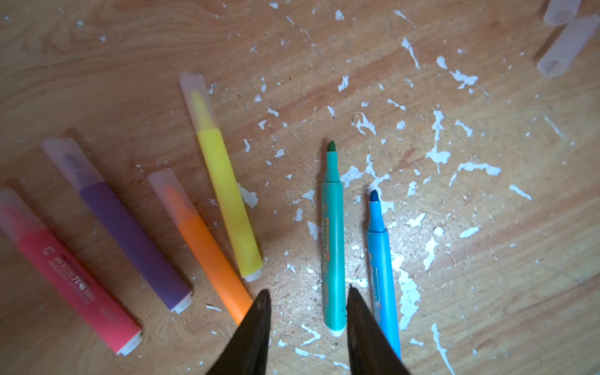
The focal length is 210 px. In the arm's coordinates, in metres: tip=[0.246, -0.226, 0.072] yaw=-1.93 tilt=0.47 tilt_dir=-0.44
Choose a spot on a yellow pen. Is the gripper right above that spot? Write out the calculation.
Yellow pen: pixel (248, 259)
Going straight down, the gripper lands at: (300, 255)
Offset right in the image ≈ -0.035 m
Offset up in the image ≈ 0.001 m
Image right, in the arm's axes = (cos(yaw), sin(yaw)) = (cos(-1.93), sin(-1.93)) = (-0.352, -0.936)
Image up, in the arm's axes = (-sin(yaw), cos(yaw)) = (0.936, -0.352)
Move = offset right * image right + offset up * image up = -0.035 * (-0.352, -0.936) + 0.001 * (0.936, -0.352) = (0.013, 0.032) m
Target = tip + move = (0.246, -0.226) + (0.013, 0.032) = (0.259, -0.194) m
Distance to move = sqrt(0.013^2 + 0.032^2) = 0.035 m
Lined up (within 0.02 m)? 0.035 >= 0.02, so no
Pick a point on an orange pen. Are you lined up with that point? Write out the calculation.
Orange pen: pixel (163, 180)
Going straight down, the gripper lands at: (300, 255)
Offset right in the image ≈ -0.090 m
Offset up in the image ≈ 0.050 m
Image right, in the arm's axes = (cos(yaw), sin(yaw)) = (cos(-1.93), sin(-1.93)) = (-0.352, -0.936)
Image up, in the arm's axes = (-sin(yaw), cos(yaw)) = (0.936, -0.352)
Move = offset right * image right + offset up * image up = -0.090 * (-0.352, -0.936) + 0.050 * (0.936, -0.352) = (0.078, 0.067) m
Target = tip + move = (0.246, -0.226) + (0.078, 0.067) = (0.324, -0.159) m
Distance to move = sqrt(0.078^2 + 0.067^2) = 0.103 m
Lined up (within 0.02 m)? 0.103 >= 0.02, so no
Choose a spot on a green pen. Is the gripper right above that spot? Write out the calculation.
Green pen: pixel (332, 196)
Going straight down, the gripper lands at: (300, 255)
Offset right in the image ≈ 0.021 m
Offset up in the image ≈ 0.040 m
Image right, in the arm's axes = (cos(yaw), sin(yaw)) = (cos(-1.93), sin(-1.93)) = (-0.352, -0.936)
Image up, in the arm's axes = (-sin(yaw), cos(yaw)) = (0.936, -0.352)
Move = offset right * image right + offset up * image up = 0.021 * (-0.352, -0.936) + 0.040 * (0.936, -0.352) = (0.030, -0.034) m
Target = tip + move = (0.246, -0.226) + (0.030, -0.034) = (0.276, -0.260) m
Distance to move = sqrt(0.030^2 + (-0.034)^2) = 0.045 m
Lined up (within 0.02 m)? 0.045 >= 0.02, so no
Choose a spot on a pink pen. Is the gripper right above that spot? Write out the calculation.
Pink pen: pixel (101, 311)
Going straight down, the gripper lands at: (300, 255)
Offset right in the image ≈ -0.133 m
Offset up in the image ≈ -0.031 m
Image right, in the arm's axes = (cos(yaw), sin(yaw)) = (cos(-1.93), sin(-1.93)) = (-0.352, -0.936)
Image up, in the arm's axes = (-sin(yaw), cos(yaw)) = (0.936, -0.352)
Move = offset right * image right + offset up * image up = -0.133 * (-0.352, -0.936) + (-0.031) * (0.936, -0.352) = (0.018, 0.135) m
Target = tip + move = (0.246, -0.226) + (0.018, 0.135) = (0.264, -0.091) m
Distance to move = sqrt(0.018^2 + 0.135^2) = 0.136 m
Lined up (within 0.02 m)? 0.136 >= 0.02, so no
